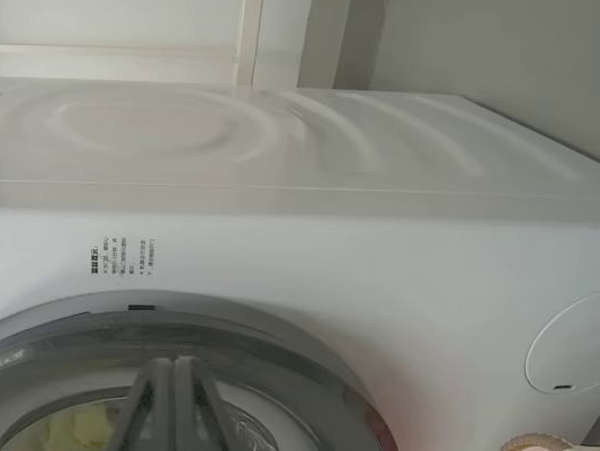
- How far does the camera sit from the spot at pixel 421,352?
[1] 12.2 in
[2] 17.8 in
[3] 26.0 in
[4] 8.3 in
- 2
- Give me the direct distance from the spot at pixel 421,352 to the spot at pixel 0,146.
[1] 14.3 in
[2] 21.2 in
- 1
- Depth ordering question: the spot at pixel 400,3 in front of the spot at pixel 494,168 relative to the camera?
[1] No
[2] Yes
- 1
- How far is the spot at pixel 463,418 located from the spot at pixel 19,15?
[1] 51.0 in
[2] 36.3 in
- 2
